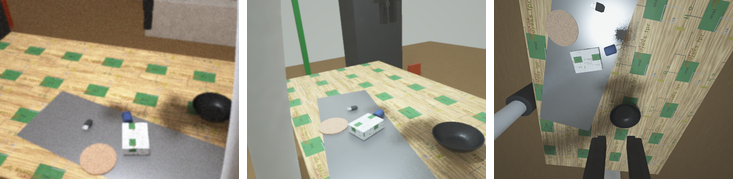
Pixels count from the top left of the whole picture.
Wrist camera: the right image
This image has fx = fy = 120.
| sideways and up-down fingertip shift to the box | 84mm left and 21mm up |
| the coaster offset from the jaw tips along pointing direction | 274mm |
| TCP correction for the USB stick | 46mm left and 149mm up |
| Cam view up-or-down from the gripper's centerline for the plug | up |
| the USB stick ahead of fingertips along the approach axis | 270mm |
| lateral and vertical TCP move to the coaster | 148mm left and 103mm up |
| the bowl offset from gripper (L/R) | 38mm right |
